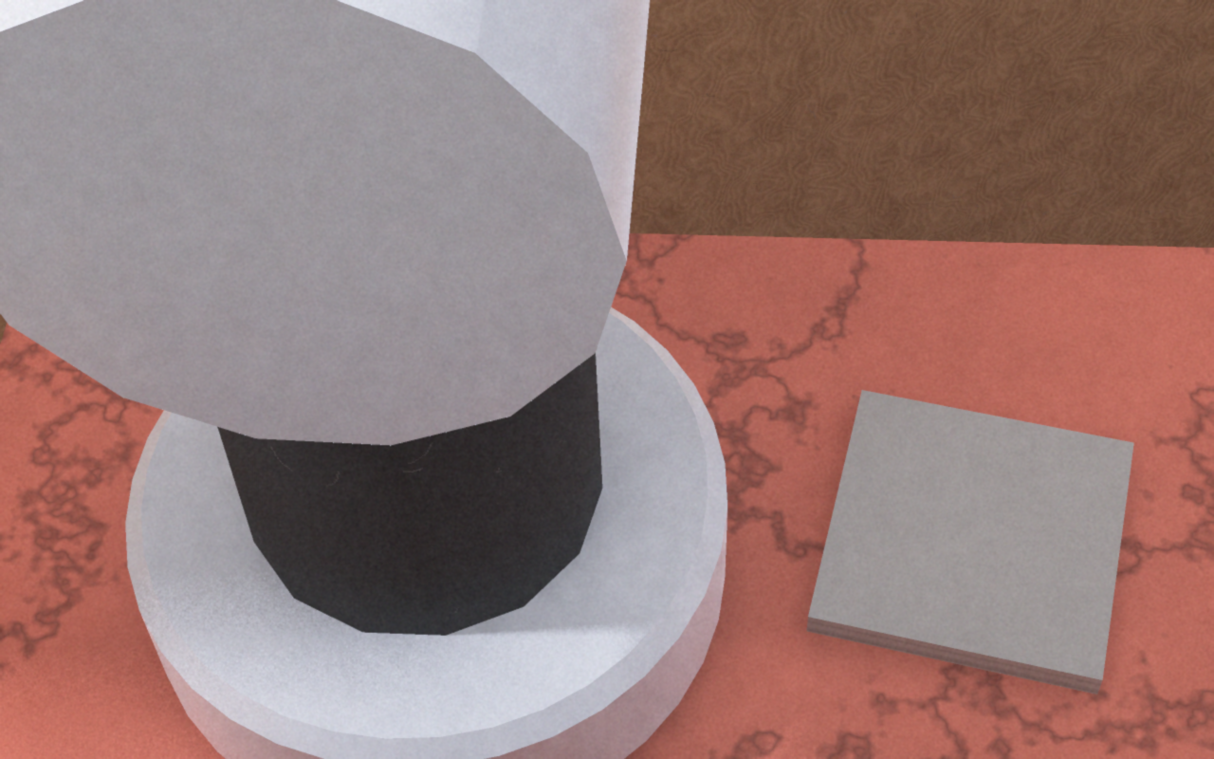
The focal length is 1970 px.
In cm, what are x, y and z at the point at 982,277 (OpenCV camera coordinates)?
(9.0, -2.5, 47.5)

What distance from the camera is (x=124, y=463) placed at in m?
0.449

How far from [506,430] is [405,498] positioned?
0.072ft

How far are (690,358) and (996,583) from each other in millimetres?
91

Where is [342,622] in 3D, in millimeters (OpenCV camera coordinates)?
(-51, 47, 382)

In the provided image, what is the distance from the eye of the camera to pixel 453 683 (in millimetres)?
374

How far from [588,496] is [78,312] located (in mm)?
131

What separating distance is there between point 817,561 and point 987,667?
43 millimetres

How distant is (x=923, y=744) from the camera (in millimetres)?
402

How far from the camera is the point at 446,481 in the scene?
341 millimetres

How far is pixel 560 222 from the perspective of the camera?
25.8cm

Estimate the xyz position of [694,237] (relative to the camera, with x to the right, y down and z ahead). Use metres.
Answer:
(0.022, -0.035, 0.486)

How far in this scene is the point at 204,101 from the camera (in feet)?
0.804

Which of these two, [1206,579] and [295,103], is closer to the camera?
[295,103]

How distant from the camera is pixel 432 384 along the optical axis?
28.9 cm

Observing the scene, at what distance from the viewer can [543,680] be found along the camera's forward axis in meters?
0.373

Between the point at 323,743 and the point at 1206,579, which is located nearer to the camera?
the point at 323,743

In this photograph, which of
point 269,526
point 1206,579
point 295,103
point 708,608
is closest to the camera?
point 295,103

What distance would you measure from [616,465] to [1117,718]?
11.5 cm

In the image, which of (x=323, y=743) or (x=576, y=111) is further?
(x=323, y=743)

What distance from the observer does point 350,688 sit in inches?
14.71

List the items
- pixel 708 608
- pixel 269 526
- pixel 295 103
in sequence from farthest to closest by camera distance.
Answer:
pixel 708 608 → pixel 269 526 → pixel 295 103
